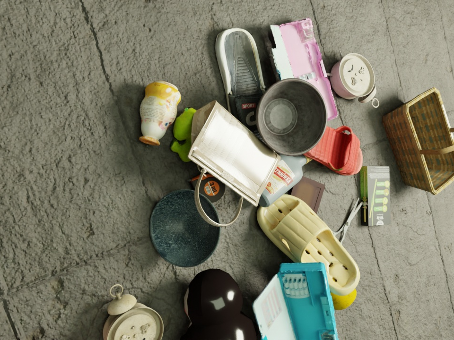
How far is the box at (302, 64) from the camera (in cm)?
94.2
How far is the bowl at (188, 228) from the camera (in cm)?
78.1
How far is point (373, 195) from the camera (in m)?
1.080
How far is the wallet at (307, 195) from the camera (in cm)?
96.6
